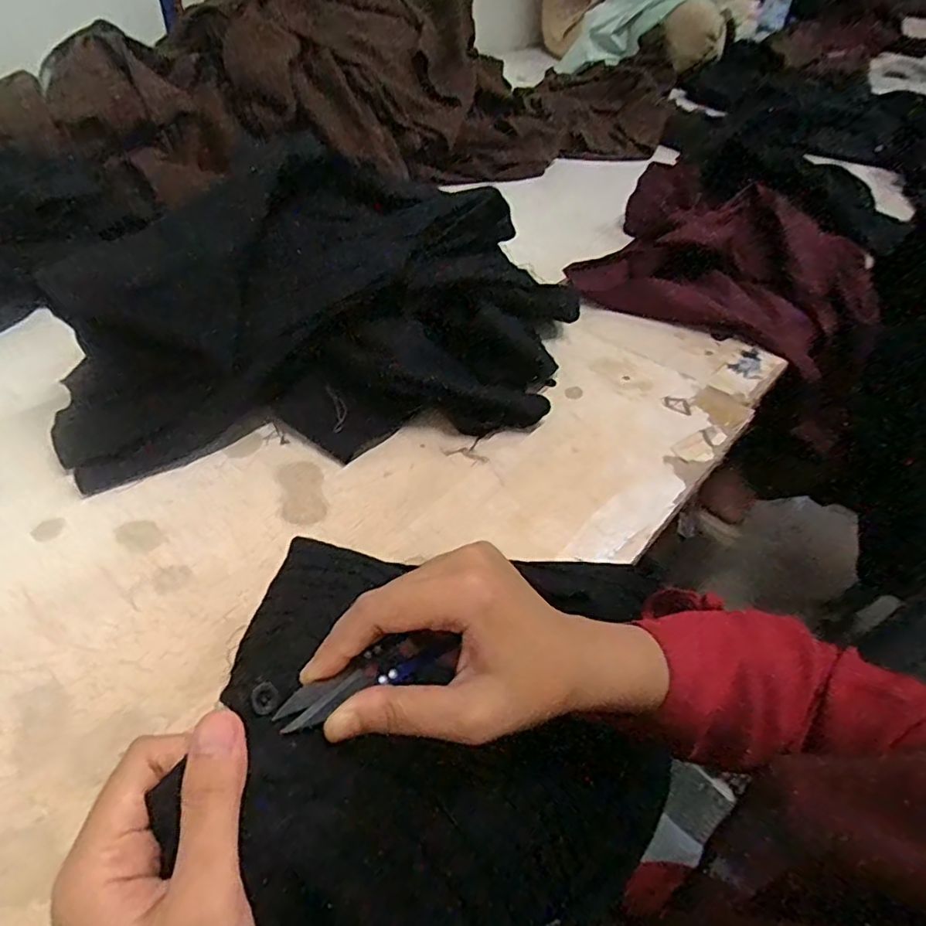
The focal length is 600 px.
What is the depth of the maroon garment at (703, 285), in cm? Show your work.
Edges: (624, 221), (878, 313)
Actual size ≈ 35.8 cm
Size in pixels = √((878 − 624)² + (313 − 221)²) = 270 px
Distance from the camera = focal length × actual size / size in pixels = 600 × 35.8 / 270 = 79.6 cm
